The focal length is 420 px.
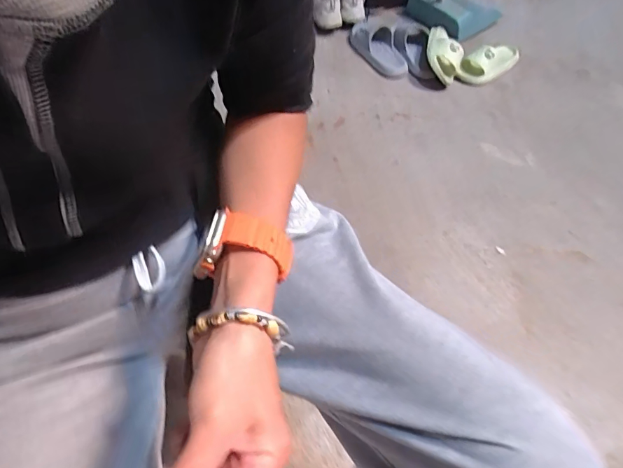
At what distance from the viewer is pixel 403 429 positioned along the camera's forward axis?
295 mm

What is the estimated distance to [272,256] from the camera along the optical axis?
0.284 metres

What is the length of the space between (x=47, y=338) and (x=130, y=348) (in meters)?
0.068

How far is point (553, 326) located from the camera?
0.796m

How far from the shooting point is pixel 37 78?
170 millimetres

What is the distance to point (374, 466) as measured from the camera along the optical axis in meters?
0.345

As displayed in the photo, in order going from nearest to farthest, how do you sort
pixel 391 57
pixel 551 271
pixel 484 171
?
pixel 551 271 → pixel 484 171 → pixel 391 57

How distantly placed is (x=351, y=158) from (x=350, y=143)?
4.5 cm

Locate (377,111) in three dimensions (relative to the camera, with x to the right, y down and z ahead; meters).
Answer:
(0.177, -0.327, 1.123)

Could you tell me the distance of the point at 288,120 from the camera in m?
0.348

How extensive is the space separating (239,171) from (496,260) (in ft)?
2.334

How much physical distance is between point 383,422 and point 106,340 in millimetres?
235

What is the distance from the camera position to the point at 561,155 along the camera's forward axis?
3.400ft

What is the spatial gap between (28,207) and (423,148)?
94.3 centimetres

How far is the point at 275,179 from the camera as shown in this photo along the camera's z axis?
321mm

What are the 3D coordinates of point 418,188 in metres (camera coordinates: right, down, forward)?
(0.253, -0.109, 0.994)

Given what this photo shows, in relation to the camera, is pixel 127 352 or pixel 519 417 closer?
pixel 519 417

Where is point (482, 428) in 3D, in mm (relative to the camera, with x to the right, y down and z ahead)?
(109, 124, 267)

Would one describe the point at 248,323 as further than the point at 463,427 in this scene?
No

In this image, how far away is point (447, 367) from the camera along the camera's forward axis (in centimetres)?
29.5

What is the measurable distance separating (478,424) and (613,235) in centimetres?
82.2

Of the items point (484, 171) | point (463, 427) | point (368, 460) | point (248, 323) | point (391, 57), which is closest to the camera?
point (248, 323)
